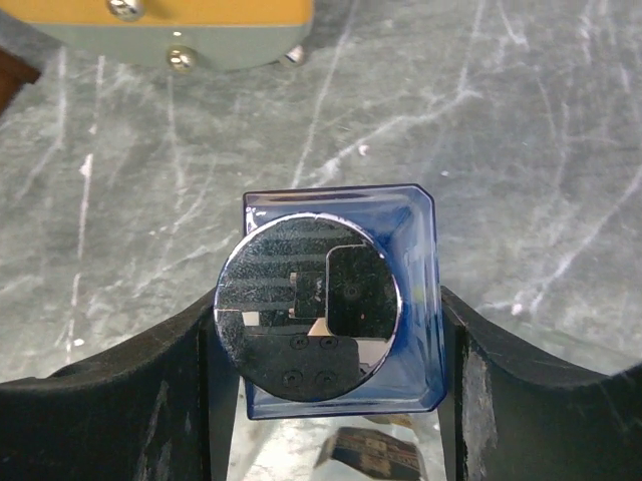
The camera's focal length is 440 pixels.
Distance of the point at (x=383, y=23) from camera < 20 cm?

no

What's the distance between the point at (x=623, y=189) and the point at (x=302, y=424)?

~0.349 m

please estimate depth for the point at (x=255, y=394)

~0.116 m

